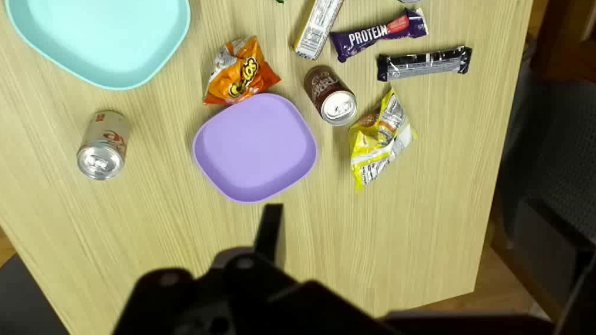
- Tell me the distance from the viewpoint to the surface at (33, 19).
1. 22.0 inches
2. 13.3 inches
- 1.
- How far does the surface at (481, 157) lie from the point of view of this shot?
1. 140.9 inches
2. 68.4 inches
3. 16.1 inches
4. 33.2 inches
- 4.
- distance from camera to the surface at (347, 230)?
1. 15.9 inches
2. 34.7 inches
- 2.
- How far away does the surface at (445, 196) sit from the point where this was shot?
1. 70.9 inches
2. 34.8 inches
- 2.
- Which one's nearer, the surface at (487, 168) or the surface at (539, 190)?
1. the surface at (539, 190)
2. the surface at (487, 168)
- 2.
- what is distance of the surface at (453, 16) to the camera
1. 8.3 inches
2. 26.4 inches
3. 14.8 inches
- 2.
